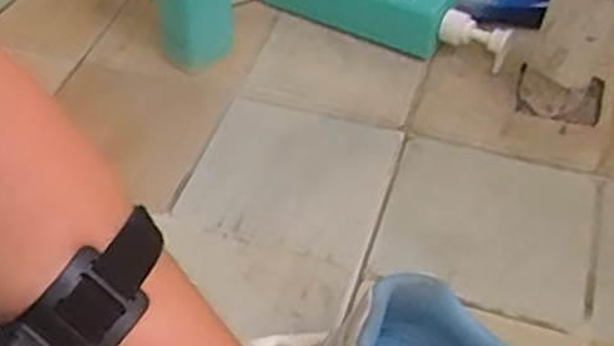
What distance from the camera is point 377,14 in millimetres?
773

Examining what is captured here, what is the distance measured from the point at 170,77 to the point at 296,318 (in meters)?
0.29

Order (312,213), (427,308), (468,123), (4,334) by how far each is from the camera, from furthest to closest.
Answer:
(468,123) > (312,213) > (427,308) > (4,334)

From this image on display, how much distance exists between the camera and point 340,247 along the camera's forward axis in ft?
2.06

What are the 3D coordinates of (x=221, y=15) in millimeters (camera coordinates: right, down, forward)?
(-78, -142, 755)

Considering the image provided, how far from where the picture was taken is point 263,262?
606mm

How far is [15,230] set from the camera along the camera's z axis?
1.037 ft

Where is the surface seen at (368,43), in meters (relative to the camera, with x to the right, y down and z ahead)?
(0.057, -0.121, 0.796)

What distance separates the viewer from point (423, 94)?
2.433ft

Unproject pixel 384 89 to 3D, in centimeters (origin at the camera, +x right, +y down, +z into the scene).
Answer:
(6.8, -7.3, 75.3)

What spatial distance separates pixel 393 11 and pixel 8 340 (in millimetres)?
524

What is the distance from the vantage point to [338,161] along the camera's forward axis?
69.2cm

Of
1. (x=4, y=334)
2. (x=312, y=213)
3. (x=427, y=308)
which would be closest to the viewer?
(x=4, y=334)

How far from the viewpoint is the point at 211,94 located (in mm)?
750

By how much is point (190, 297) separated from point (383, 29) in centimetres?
47.8

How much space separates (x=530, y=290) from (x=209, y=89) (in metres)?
0.32

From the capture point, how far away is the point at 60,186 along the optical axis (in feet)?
1.06

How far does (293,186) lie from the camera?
0.68m

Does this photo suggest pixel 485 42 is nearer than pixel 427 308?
No

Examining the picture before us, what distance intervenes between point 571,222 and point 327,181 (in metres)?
0.19

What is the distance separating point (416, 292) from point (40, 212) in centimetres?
22.2

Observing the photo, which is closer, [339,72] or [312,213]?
[312,213]
